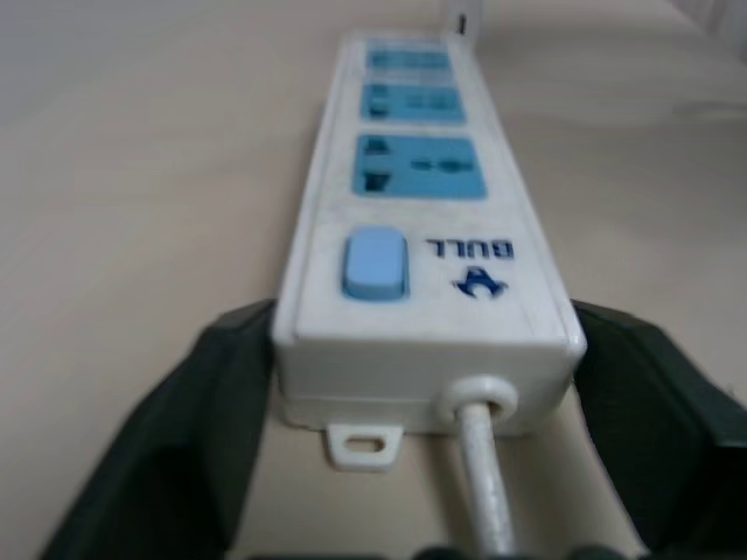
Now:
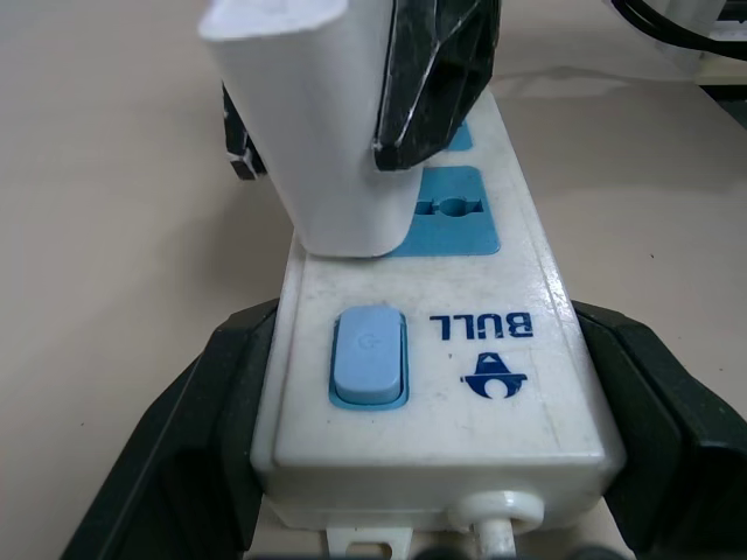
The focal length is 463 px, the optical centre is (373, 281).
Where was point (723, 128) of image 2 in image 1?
out of view
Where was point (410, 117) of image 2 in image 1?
moved
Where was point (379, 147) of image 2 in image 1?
moved
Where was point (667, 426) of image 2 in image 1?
on the gripper
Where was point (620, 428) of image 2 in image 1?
on the gripper
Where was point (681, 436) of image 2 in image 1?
on the gripper
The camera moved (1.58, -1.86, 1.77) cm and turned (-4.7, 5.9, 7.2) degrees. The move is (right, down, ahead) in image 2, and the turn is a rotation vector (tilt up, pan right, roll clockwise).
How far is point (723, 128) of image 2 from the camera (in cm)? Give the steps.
Match in image 1: out of view, so can't triangulate
Depth by eye ≈ 19.3 cm
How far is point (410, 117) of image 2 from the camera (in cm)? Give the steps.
Match in image 1: it moved, so can't triangulate
Depth by eye ≈ 7.2 cm
